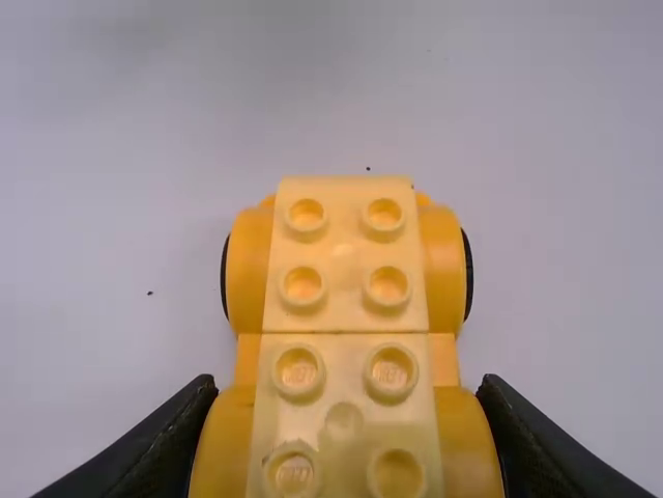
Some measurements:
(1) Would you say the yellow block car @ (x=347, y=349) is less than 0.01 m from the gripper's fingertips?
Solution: no
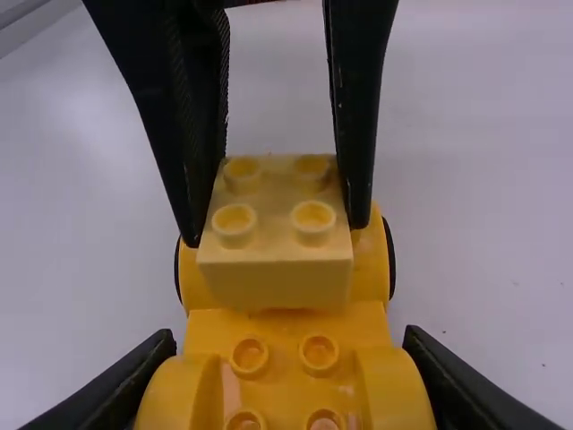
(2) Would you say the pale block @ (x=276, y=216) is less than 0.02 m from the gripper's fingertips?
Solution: no
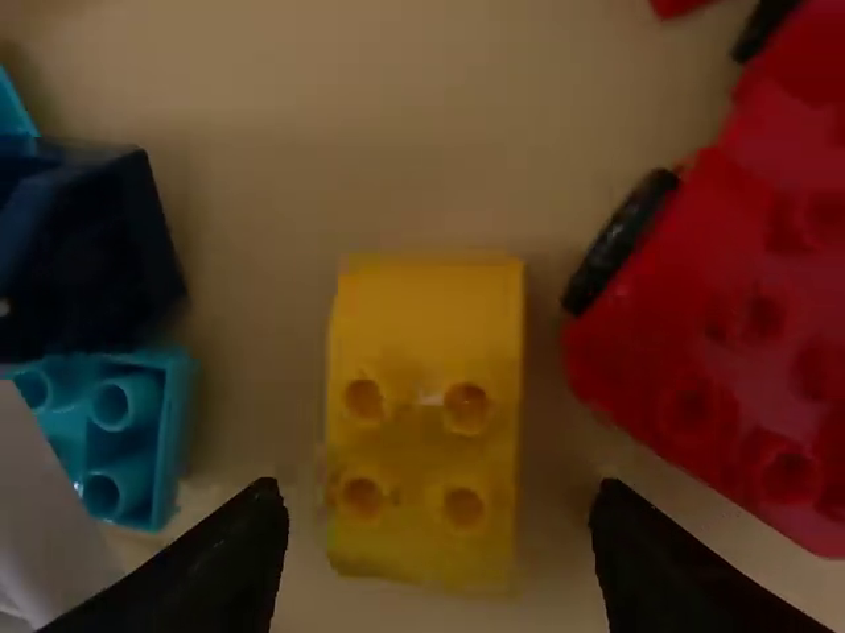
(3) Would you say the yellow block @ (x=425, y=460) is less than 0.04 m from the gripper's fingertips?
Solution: yes
